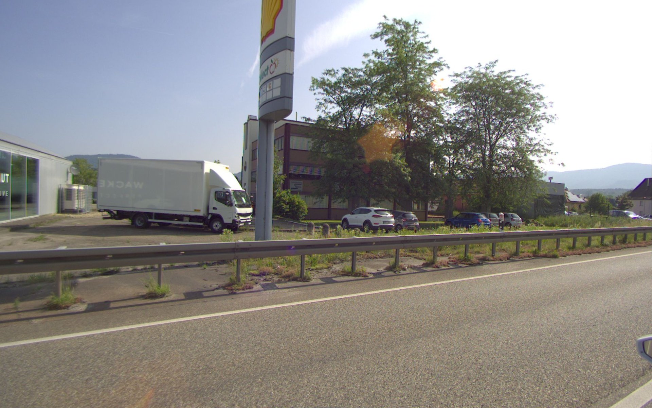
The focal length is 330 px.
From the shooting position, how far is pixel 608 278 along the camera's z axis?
7.29m

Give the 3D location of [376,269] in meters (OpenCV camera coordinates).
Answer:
(1.12, 1.43, 7.90)

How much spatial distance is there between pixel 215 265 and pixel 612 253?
1308cm

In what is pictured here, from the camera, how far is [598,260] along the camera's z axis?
9.96 meters

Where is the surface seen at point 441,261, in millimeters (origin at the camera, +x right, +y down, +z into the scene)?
(3036, 1416, 8942)

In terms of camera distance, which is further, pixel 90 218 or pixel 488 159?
pixel 488 159

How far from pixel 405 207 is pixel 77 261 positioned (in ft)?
97.7

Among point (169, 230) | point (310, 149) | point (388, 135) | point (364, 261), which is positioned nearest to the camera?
point (364, 261)

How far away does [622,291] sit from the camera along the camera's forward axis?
6201 mm

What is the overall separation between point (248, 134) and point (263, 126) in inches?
1665

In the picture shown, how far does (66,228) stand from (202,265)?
11.4 m

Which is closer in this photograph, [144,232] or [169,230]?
[144,232]

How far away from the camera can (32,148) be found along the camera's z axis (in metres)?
20.2

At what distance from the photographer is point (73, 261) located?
4.69 metres

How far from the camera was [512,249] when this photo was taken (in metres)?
11.1

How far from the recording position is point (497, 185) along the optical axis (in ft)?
117

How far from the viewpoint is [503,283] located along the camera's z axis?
679cm

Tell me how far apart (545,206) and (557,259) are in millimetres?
39789

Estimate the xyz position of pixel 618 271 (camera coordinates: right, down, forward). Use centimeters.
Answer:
(711, 154, 821)

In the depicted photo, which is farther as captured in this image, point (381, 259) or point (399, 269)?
point (381, 259)

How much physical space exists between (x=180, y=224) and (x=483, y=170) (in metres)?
29.3

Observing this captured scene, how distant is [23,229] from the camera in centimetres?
1439

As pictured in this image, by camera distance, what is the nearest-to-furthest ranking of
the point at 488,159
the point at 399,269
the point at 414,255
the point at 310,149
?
the point at 399,269, the point at 414,255, the point at 310,149, the point at 488,159
